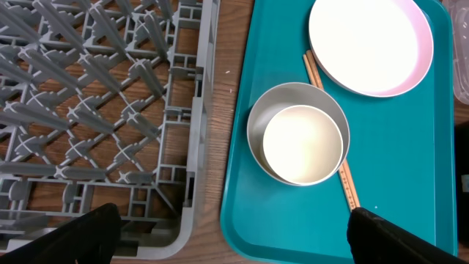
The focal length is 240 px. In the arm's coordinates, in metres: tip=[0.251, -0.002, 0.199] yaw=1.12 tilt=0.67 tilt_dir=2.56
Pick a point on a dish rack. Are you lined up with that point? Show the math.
Dish rack: at (121, 45)
Spot straight below the gripper: (217, 193)
Error right in the image ~ -0.121 m
Error up in the image ~ 0.172 m
Image right, in the arm's axes = (cos(yaw), sin(yaw)) = (cos(1.12), sin(1.12)) = (0.436, 0.900)
Image up, in the arm's axes = (-sin(yaw), cos(yaw)) = (-0.900, 0.436)
Move = error right * image right + error up * image up = -0.121 * (0.436, 0.900) + 0.172 * (-0.900, 0.436) = (-0.208, -0.034) m
Target = tip + move = (0.251, -0.002) + (-0.208, -0.034) = (0.043, -0.036) m
Length of the move = sqrt((-0.208)**2 + (-0.034)**2) = 0.211 m
Lined up (within 0.02 m)? 0.211 >= 0.02, so no
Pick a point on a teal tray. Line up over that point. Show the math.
Teal tray: at (283, 220)
Spot straight below the gripper: (217, 193)
Error right in the image ~ 0.083 m
Error up in the image ~ -0.032 m
Image right, in the arm's axes = (cos(yaw), sin(yaw)) = (cos(1.12), sin(1.12)) = (0.436, 0.900)
Image up, in the arm's axes = (-sin(yaw), cos(yaw)) = (-0.900, 0.436)
Move = error right * image right + error up * image up = 0.083 * (0.436, 0.900) + (-0.032) * (-0.900, 0.436) = (0.065, 0.061) m
Target = tip + move = (0.251, -0.002) + (0.065, 0.061) = (0.316, 0.059) m
Length of the move = sqrt(0.065**2 + 0.061**2) = 0.089 m
Lined up before the move (within 0.02 m)? 0.089 >= 0.02, so no
